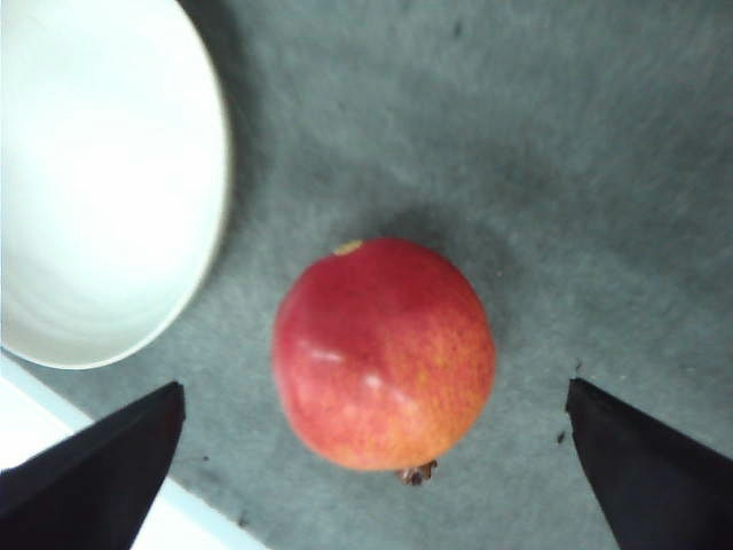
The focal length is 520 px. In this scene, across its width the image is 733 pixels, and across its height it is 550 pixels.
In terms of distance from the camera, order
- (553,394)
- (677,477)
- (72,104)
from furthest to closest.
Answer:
1. (72,104)
2. (553,394)
3. (677,477)

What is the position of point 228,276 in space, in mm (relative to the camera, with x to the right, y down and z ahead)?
(-72, 2, 251)

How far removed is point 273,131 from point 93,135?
4.00 inches

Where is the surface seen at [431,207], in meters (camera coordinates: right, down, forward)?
(0.023, -0.027, 0.215)

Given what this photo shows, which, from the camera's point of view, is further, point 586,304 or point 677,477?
point 586,304

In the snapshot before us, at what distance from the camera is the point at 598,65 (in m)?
0.190

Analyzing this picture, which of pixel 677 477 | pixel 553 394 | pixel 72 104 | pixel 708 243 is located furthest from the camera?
pixel 72 104

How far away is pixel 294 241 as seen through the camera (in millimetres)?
237

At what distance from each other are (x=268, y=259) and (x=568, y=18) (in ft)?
0.518

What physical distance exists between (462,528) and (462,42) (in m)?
0.202

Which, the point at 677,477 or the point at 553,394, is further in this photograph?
the point at 553,394

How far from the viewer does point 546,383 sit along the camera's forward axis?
20.7 centimetres

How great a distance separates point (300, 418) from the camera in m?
0.161

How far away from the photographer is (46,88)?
0.890ft

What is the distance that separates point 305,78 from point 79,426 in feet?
0.748

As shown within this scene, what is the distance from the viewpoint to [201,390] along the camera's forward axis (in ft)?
0.863

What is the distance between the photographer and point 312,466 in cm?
24.7

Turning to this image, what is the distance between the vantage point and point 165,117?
246mm

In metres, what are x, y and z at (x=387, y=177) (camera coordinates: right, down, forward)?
(0.005, -0.041, 0.220)

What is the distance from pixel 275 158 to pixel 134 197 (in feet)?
0.260

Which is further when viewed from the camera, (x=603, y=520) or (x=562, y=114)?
(x=562, y=114)

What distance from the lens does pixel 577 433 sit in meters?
0.111

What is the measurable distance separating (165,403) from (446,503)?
157mm
